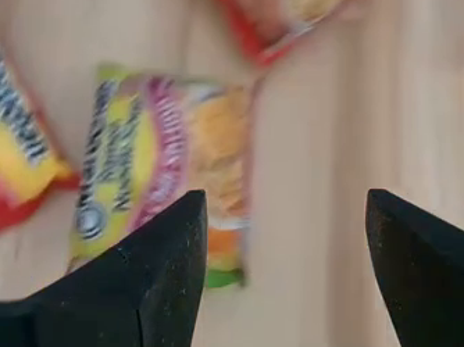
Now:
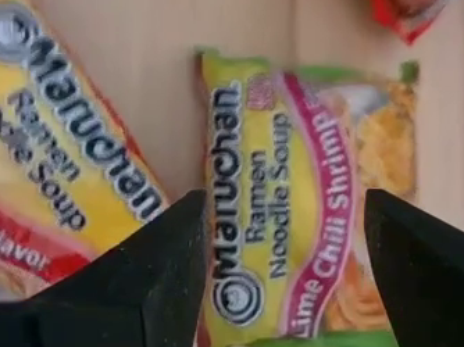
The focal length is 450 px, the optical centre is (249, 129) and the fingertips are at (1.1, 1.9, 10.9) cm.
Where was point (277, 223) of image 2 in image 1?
[122, 169]
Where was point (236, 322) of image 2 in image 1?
[85, 238]
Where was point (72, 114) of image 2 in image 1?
[0, 90]
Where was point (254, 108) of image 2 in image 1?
[122, 95]
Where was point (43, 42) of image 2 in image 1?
out of view
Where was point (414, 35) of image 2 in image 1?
[271, 59]
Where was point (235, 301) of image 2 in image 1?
[87, 222]
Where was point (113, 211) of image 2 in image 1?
[10, 150]
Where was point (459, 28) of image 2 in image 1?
[330, 60]
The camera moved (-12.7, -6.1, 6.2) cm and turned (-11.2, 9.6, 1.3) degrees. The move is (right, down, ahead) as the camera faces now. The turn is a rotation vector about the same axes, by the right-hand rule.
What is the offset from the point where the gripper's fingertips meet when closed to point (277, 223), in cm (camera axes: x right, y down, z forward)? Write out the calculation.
Same point in image 1: (122, 169)
Lens distortion: small
Corrected for the turn = (122, 169) rotated by (11.2, -9.6, -1.3) degrees = (35, 84)
Disparity in x = 35 - 277 = -242 px
Pixels from centre = 35 - 249 = -214 px
Depth = (focal length × move right - pixels from centre × move ahead) / disparity = (450 × (-12.7) - (-214) × 6.2) / (-242) = (-5715 - (-1326.8)) / (-242) = -4388.2 / (-242) = 18.1 cm
Right of the camera = (x - centre x) × depth / focal length = (277 - 249) × 18.1 / 450 = 1.1 cm
Down from the camera = (y - centre y) × depth / focal length = (223 - 129) × 18.1 / 450 = 3.8 cm
Offset = (right, down, depth) - fingertips = (1.1, 3.8, 18.1) - (1.1, 1.9, 10.9) = (0.0, 1.9, 7.2) cm
Between the fingers? no
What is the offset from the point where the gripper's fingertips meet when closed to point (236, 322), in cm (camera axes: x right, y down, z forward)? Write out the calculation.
Same point in image 1: (85, 238)
Lens distortion: small
Corrected for the turn = (85, 238) rotated by (11.2, -9.6, -1.3) degrees = (1, 157)
Disparity in x = 1 - 236 = -235 px
Pixels from centre = 1 - 249 = -248 px
Depth = (focal length × move right - pixels from centre × move ahead) / disparity = (450 × (-12.7) - (-248) × 6.2) / (-235) = (-5715 - (-1537.6)) / (-235) = -4177.4 / (-235) = 17.8 cm
Right of the camera = (x - centre x) × depth / focal length = (236 - 249) × 17.8 / 450 = -0.5 cm
Down from the camera = (y - centre y) × depth / focal length = (322 - 129) × 17.8 / 450 = 7.6 cm
Offset = (right, down, depth) - fingertips = (-0.5, 7.6, 17.8) - (1.1, 1.9, 10.9) = (-1.6, 5.7, 6.9) cm
Between the fingers? no
